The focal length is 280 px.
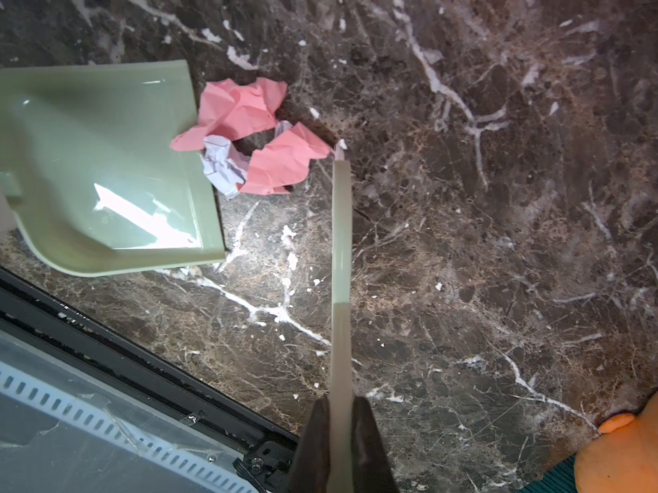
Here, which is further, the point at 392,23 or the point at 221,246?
the point at 221,246

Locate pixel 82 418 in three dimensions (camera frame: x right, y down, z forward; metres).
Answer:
(-0.259, 0.170, 0.293)

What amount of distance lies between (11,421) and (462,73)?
1.701ft

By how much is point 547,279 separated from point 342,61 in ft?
0.841

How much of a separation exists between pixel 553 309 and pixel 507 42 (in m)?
0.229

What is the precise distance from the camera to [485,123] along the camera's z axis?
0.212 m

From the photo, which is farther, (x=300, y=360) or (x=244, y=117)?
(x=300, y=360)

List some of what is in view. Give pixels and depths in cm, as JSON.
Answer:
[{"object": "dustpan", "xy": [95, 171], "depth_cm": 21.6}, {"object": "paper scraps", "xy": [239, 112], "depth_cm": 20.1}, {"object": "table", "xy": [501, 256], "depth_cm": 24.8}]

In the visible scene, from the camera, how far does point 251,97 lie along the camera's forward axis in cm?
19.7

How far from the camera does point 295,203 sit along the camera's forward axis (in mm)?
228

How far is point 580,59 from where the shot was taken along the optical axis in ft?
0.654

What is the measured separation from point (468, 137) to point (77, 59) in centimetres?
27.9

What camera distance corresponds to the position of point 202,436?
30.6 cm

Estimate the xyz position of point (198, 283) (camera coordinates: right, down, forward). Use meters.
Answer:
(-0.116, 0.031, 0.249)

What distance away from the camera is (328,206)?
23.0 cm

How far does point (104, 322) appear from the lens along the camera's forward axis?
25.9cm

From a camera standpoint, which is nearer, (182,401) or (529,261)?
(529,261)

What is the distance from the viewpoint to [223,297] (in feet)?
0.834
